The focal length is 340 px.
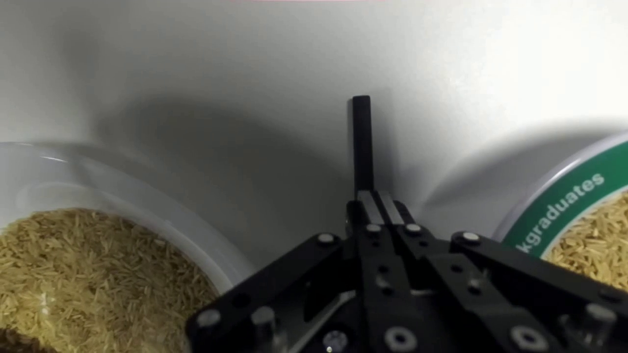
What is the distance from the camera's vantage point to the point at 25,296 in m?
0.203

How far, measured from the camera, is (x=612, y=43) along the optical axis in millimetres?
164

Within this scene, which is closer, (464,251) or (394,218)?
(464,251)

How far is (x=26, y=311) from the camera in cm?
20.3

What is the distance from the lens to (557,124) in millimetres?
172

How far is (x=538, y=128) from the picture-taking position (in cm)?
17.3

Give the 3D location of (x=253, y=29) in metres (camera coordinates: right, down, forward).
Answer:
(-0.029, -0.078, 0.178)

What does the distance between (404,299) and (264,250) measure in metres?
0.123

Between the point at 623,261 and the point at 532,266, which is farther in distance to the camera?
the point at 623,261

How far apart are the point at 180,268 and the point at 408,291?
5.34 inches

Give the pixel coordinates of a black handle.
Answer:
(363,142)

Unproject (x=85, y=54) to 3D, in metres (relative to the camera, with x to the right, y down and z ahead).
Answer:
(-0.125, -0.068, 0.188)

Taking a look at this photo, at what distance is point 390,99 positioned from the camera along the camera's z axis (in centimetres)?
17.7

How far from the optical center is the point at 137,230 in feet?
0.596

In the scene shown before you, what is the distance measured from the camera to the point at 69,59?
7.43 inches

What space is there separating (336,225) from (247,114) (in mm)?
79

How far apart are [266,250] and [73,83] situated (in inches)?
5.71

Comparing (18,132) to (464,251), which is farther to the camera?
(18,132)
